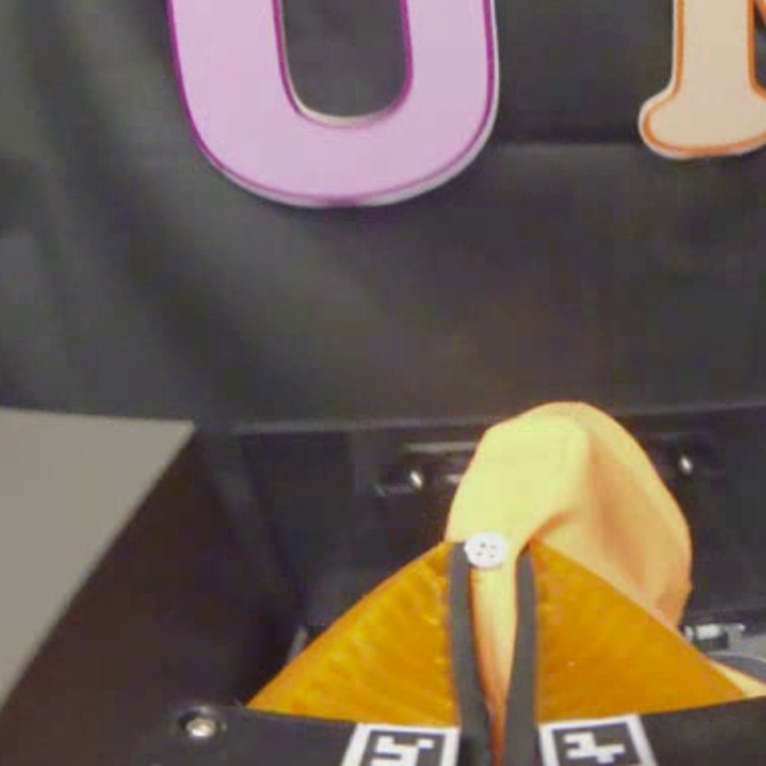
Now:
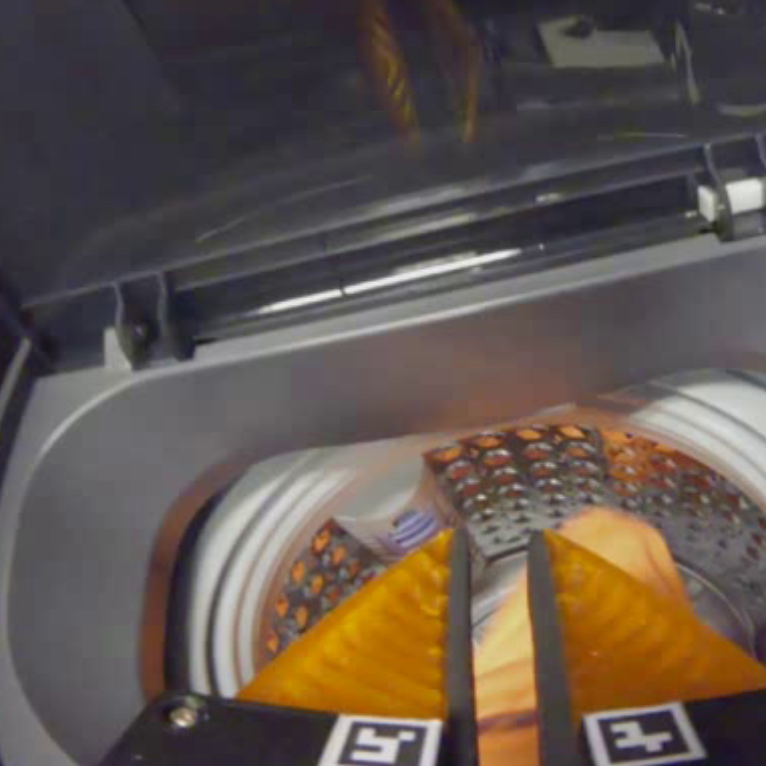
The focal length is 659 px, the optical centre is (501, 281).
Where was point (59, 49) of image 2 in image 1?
[402, 543]
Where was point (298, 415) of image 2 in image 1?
hidden
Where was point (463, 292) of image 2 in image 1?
hidden
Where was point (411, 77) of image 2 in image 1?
hidden
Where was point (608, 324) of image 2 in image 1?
hidden
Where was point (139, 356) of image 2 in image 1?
hidden
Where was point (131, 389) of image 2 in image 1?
hidden
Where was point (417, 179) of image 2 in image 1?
hidden
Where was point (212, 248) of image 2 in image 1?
hidden
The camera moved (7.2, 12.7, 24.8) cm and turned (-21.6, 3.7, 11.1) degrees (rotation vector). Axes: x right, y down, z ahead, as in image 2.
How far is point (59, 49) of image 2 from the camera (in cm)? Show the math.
Match in image 1: (402, 543)
Lens distortion: too large to triangulate
Depth by eye ≈ 15.6 cm
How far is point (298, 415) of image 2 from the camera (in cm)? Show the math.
Match in image 1: hidden, so can't triangulate
Depth by eye ≈ 23.6 cm
